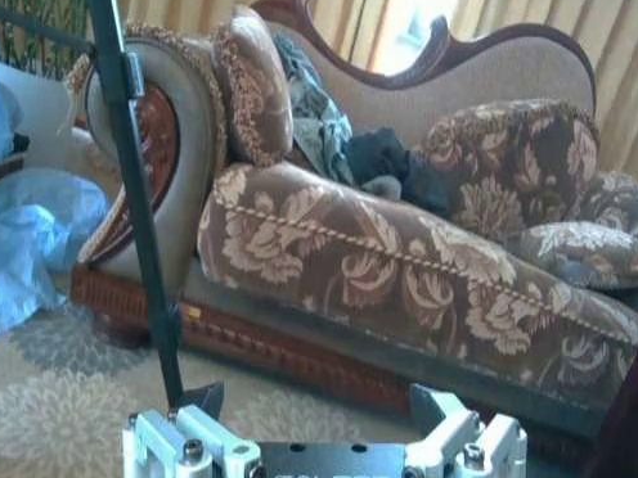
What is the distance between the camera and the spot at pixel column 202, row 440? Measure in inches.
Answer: Roughly 5.6 inches.
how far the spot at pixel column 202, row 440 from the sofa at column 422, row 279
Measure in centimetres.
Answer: They're about 92.6 centimetres apart.
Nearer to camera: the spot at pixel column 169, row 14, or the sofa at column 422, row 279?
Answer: That would be the sofa at column 422, row 279.
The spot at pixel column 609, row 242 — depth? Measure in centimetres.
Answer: The camera is 133.8 centimetres from the spot at pixel column 609, row 242.
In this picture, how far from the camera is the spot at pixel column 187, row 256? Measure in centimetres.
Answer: The camera is 103.7 centimetres from the spot at pixel column 187, row 256.
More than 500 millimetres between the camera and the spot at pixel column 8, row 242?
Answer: yep
